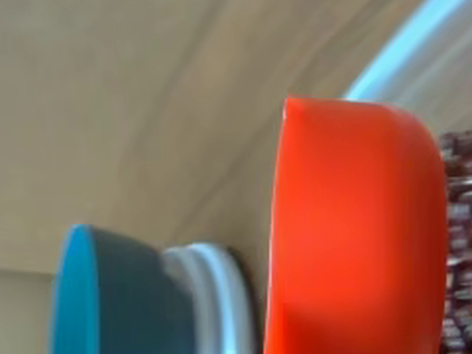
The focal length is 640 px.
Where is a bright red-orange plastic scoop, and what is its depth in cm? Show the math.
Location: (358, 221)
Endpoints: (266, 330), (437, 342)
Size in the image = sqrt((437 - 266)^2 + (342 - 330)^2) = 171 px
Physical size ≈ 2.8 cm
Distance = focal length * physical size / size in the image = 640 * 2.8 / 171 = 10.5 cm
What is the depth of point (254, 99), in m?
0.443
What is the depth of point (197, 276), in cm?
40.7
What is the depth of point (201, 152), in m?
0.533
